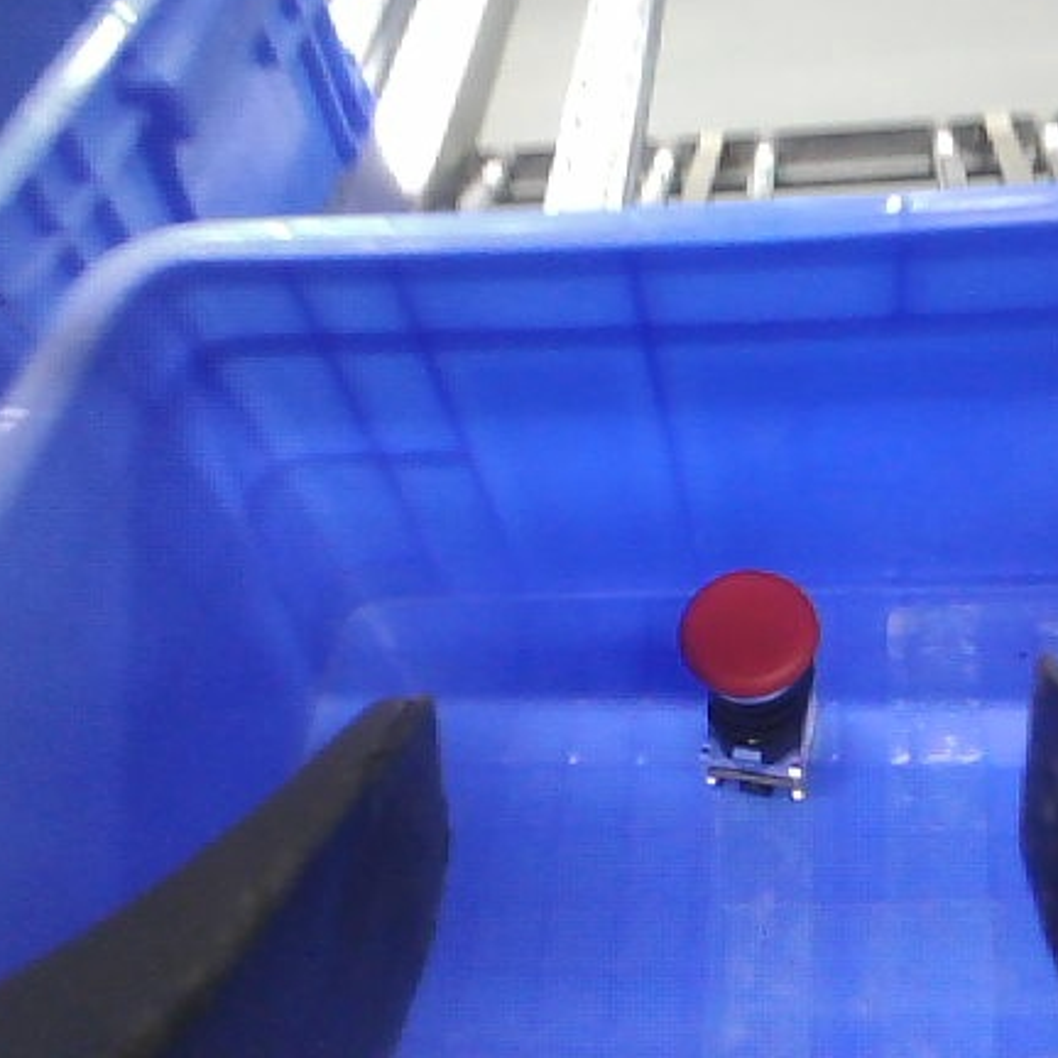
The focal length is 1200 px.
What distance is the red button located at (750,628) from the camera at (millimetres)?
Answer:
Around 330 mm
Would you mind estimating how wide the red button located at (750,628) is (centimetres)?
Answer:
Around 4 cm
